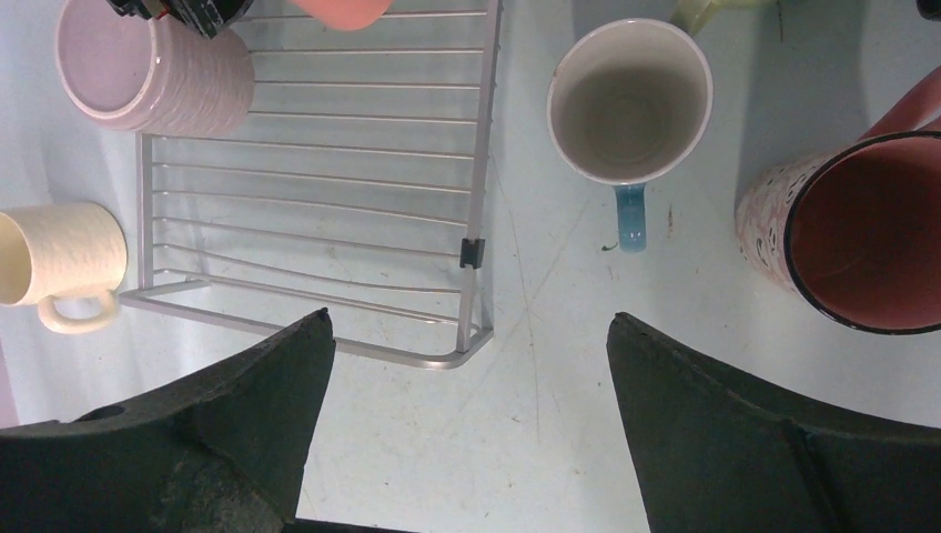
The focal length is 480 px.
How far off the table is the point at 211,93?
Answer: Approximately 8.8 cm.
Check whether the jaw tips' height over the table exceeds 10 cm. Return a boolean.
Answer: True.
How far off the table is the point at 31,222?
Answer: Approximately 7.4 cm.
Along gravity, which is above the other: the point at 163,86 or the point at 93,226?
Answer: The point at 163,86.
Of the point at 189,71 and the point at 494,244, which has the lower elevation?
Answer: The point at 494,244.
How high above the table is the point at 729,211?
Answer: Approximately 0.0 cm.
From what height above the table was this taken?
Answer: Approximately 36.7 cm.
